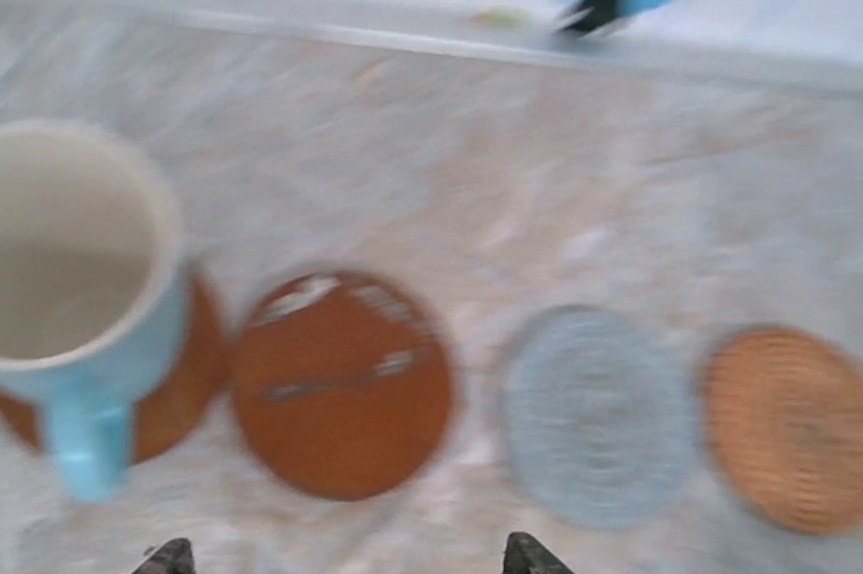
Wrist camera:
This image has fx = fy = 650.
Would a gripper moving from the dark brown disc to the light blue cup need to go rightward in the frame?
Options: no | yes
no
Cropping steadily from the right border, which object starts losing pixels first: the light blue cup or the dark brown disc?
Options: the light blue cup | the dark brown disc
the dark brown disc
